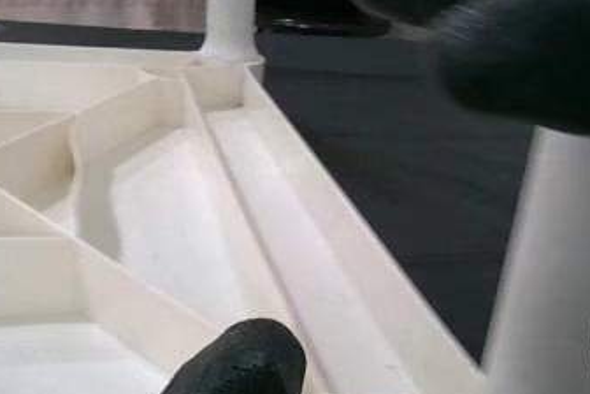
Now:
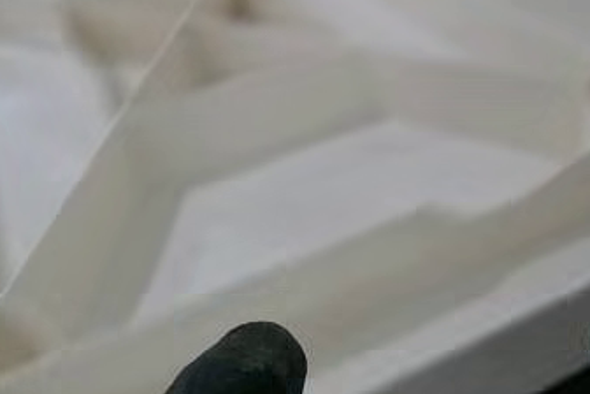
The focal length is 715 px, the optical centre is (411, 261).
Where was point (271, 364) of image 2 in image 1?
on the gripper
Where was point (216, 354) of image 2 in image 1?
on the gripper
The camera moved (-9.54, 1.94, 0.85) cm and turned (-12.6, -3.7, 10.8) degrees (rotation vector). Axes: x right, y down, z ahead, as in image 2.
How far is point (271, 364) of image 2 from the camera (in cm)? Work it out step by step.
In image 1: it moves with the camera, so can't triangulate
Depth by eye ≈ 8.7 cm
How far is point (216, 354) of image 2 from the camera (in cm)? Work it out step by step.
In image 1: it moves with the camera, so can't triangulate
Depth by eye ≈ 8.6 cm
